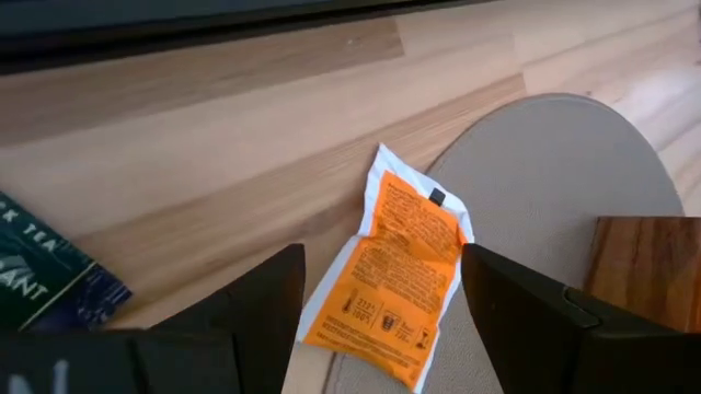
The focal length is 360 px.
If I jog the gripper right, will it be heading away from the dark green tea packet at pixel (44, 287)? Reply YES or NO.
YES

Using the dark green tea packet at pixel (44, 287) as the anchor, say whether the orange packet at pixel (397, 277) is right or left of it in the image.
Right

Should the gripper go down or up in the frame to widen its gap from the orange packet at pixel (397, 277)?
Up

